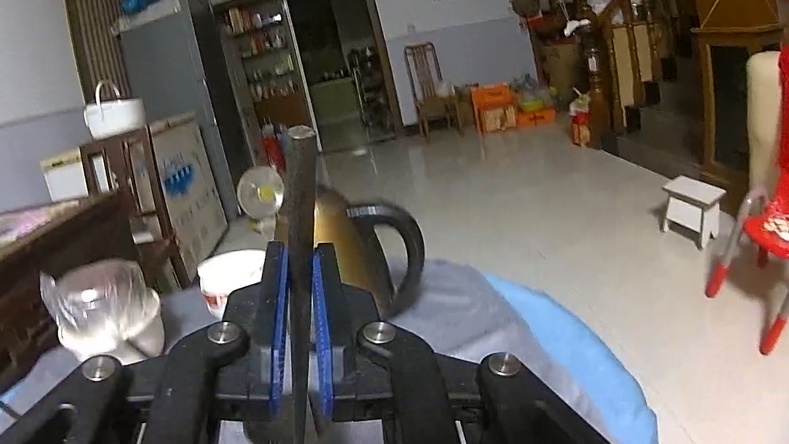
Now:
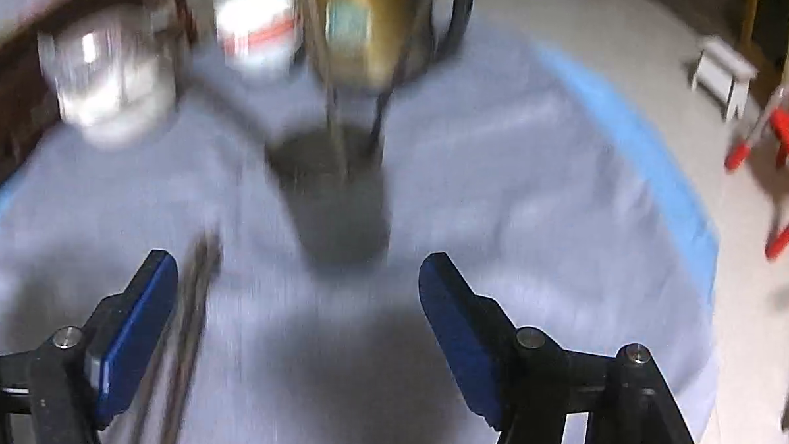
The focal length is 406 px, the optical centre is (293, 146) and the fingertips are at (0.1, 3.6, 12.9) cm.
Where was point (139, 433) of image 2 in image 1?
out of view
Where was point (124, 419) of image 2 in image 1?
out of view
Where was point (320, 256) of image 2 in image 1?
out of view
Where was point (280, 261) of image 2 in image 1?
out of view
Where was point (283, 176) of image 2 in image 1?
[259, 443]
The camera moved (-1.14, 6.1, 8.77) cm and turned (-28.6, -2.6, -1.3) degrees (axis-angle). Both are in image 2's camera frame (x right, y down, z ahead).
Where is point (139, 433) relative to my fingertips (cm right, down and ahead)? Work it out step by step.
Same point in image 1: out of view, so can't triangulate
Depth ~ 22.4 cm
Right of the camera ~ -11.2 cm
Down from the camera ~ 20.8 cm
From the fingertips = (right, down, depth) - fingertips = (-11.2, 20.8, 22.4) - (0.1, 3.6, 12.9) = (-11.3, 17.2, 9.5) cm
Is that point where the fingertips would close? no
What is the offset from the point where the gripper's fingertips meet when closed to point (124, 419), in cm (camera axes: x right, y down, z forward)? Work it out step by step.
Same point in image 1: out of view, so can't triangulate
Depth ~ 23.4 cm
Right of the camera ~ -12.7 cm
Down from the camera ~ 20.5 cm
From the fingertips = (right, down, depth) - fingertips = (-12.7, 20.5, 23.4) - (0.1, 3.6, 12.9) = (-12.8, 16.9, 10.5) cm
Is that point where the fingertips would close? no
